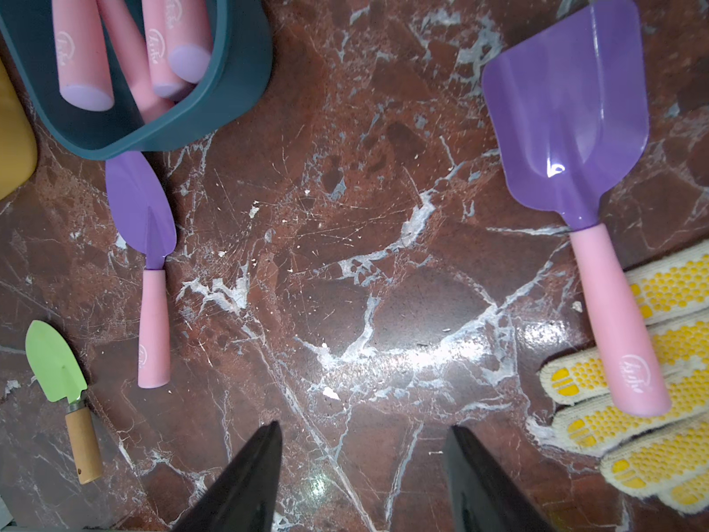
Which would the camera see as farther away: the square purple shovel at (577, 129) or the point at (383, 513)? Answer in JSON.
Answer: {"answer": "point at (383, 513)"}
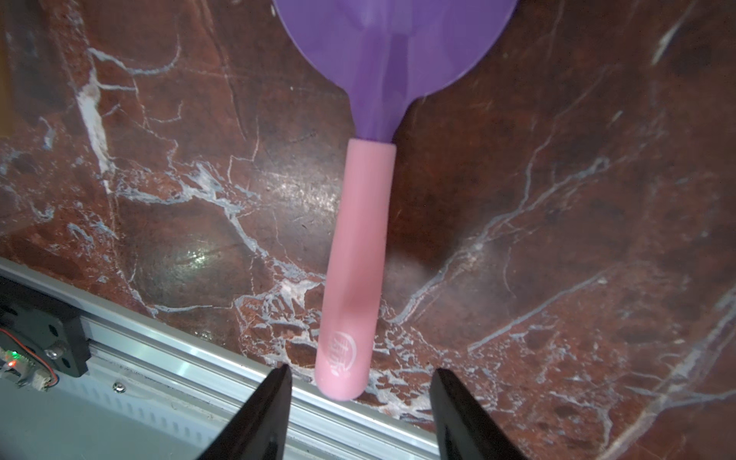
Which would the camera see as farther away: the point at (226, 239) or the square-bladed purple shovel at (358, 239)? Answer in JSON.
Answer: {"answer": "point at (226, 239)"}
